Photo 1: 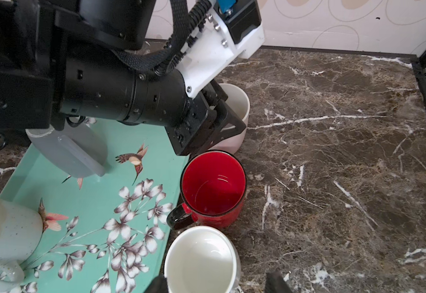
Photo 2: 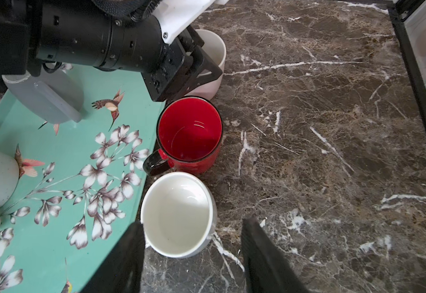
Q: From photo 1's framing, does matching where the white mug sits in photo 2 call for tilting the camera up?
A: no
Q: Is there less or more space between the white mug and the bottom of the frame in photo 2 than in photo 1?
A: more
